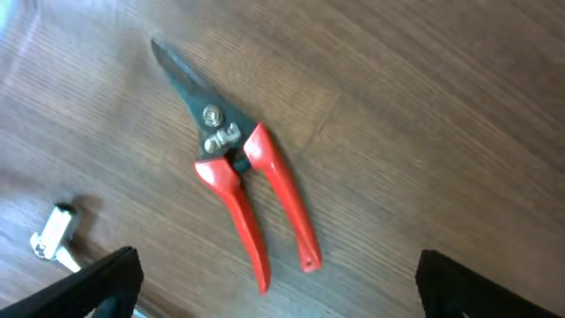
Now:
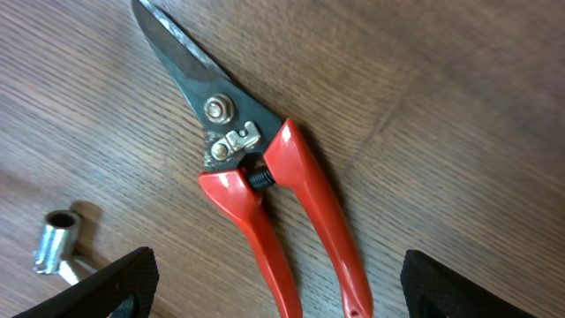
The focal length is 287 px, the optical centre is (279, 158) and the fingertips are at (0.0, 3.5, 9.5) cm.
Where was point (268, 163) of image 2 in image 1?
[247, 152]
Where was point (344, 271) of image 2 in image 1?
[300, 228]
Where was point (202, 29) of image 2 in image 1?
[200, 65]
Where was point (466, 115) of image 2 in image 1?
[368, 122]
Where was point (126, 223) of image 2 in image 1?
[124, 211]
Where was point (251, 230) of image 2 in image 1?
[234, 201]
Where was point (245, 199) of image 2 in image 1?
[230, 178]
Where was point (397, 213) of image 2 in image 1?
[332, 189]
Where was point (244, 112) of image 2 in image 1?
[229, 118]
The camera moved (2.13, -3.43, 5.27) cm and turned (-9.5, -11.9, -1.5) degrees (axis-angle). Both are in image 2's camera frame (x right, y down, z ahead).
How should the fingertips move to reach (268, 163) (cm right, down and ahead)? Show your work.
Match in image 1: (247, 152)
Lens distortion: small
Without the rotation = (247, 152) rotated by (9.5, 11.9, 1.5) degrees = (308, 104)
Shift in y = 104 − 163 = -59 px
Pixels from centre = 104 − 158 = -54 px
Depth = (focal length × move down − pixels from centre × move ahead) / shift = (287 × (-3.43) − (-54) × 5.27) / (-59) = (-984.41 − (-284.58)) / (-59) = -699.83 / (-59) = 11.9 cm
Right of the camera = (x − centre x) × depth / focal length = (268 − 279) × 11.9 / 287 = -0.5 cm
Down from the camera = (y − centre y) × depth / focal length = (163 − 158) × 11.9 / 287 = 0.2 cm
Offset = (right, down, depth) − fingertips = (-0.5, 0.2, 11.9) − (0.0, 3.5, 9.5) = (-0.5, -3.3, 2.4) cm
Between the fingers? no
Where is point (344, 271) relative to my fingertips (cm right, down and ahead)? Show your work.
Match in image 1: (300, 228)
Lens distortion: small
Without the rotation = (300, 228) rotated by (9.5, 11.9, 1.5) degrees = (359, 182)
Shift in y = 182 − 271 = -89 px
Pixels from centre = 182 − 158 = 24 px
Depth = (focal length × move down − pixels from centre × move ahead) / shift = (287 × (-3.43) − 24 × 5.27) / (-89) = (-984.41 − 126.48) / (-89) = -1110.89 / (-89) = 12.5 cm
Right of the camera = (x − centre x) × depth / focal length = (344 − 279) × 12.5 / 287 = 2.8 cm
Down from the camera = (y − centre y) × depth / focal length = (271 − 158) × 12.5 / 287 = 4.9 cm
Offset = (right, down, depth) − fingertips = (2.8, 4.9, 12.5) − (0.0, 3.5, 9.5) = (2.8, 1.4, 3.0) cm
Between the fingers? no
